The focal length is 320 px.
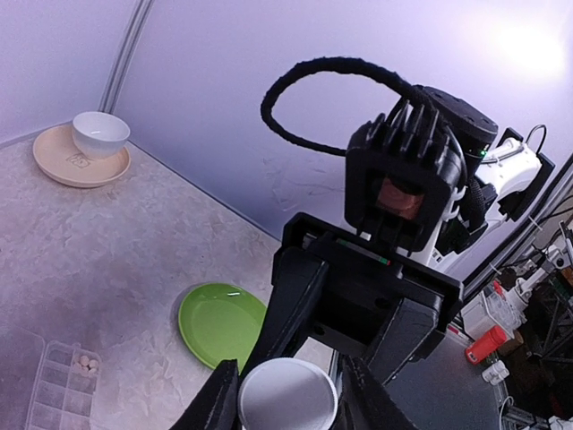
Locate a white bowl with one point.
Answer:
(98, 134)

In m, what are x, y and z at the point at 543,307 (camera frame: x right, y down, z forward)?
(3.132, 1.129, 2.877)

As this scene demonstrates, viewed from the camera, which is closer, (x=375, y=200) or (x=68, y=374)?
(x=375, y=200)

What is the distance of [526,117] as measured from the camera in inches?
19.77

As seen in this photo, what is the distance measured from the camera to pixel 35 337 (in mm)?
259

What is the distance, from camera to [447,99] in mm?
174

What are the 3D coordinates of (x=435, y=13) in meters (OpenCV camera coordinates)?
(0.284, -0.386, 0.475)

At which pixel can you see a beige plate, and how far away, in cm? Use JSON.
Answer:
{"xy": [81, 168], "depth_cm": 49.5}

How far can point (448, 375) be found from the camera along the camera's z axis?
576 millimetres

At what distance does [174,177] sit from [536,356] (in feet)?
11.772

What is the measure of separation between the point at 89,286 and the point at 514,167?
1.791ft

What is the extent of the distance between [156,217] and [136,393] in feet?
1.030

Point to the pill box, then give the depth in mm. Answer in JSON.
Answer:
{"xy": [54, 394], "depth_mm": 228}

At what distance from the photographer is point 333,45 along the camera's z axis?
55.3 centimetres

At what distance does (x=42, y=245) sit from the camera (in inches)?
13.70

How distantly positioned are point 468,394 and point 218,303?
59.0 cm

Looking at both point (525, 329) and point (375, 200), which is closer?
point (375, 200)

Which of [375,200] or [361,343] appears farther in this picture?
[361,343]

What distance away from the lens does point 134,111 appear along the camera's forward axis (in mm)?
718

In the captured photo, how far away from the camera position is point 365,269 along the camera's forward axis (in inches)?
5.59
